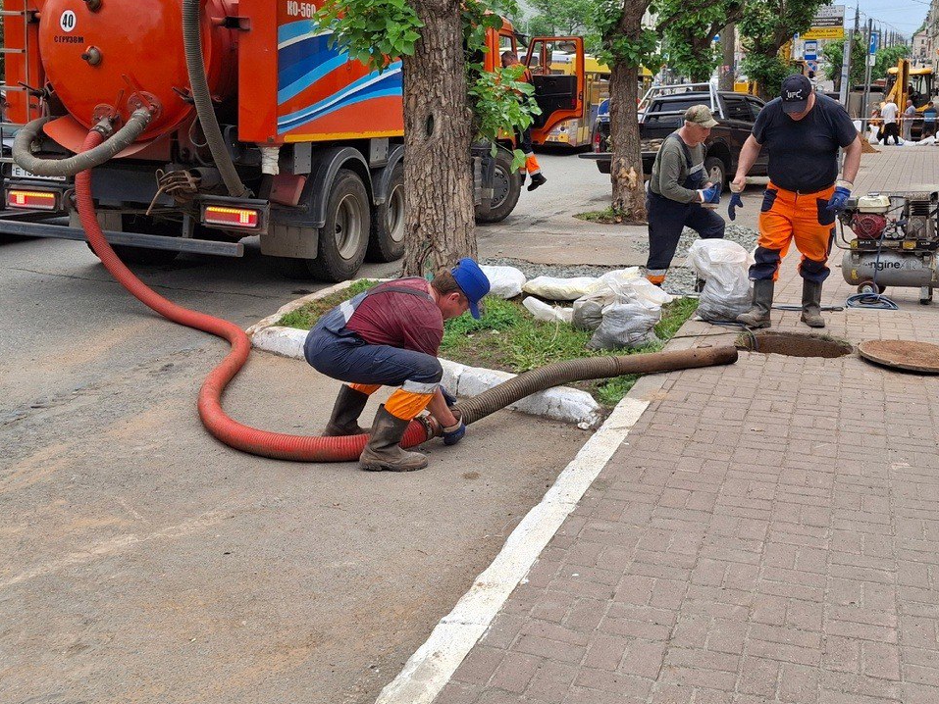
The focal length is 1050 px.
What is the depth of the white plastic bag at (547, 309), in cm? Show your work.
Edges: (522, 303), (572, 319)
Actual size ≈ 36.8 cm
Size in the image = √((572 - 522)² + (319 - 303)²) = 52 px
Distance from the camera = focal length × actual size / size in the image = 1050 × 36.8 / 52 = 743.1 cm
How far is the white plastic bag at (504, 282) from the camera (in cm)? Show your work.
Edges: (481, 266), (522, 292)
Actual size ≈ 37.1 cm
Size in the image = √((522 - 481)² + (292 - 266)²) = 49 px
Distance from the camera = focal length × actual size / size in the image = 1050 × 37.1 / 49 = 795.0 cm
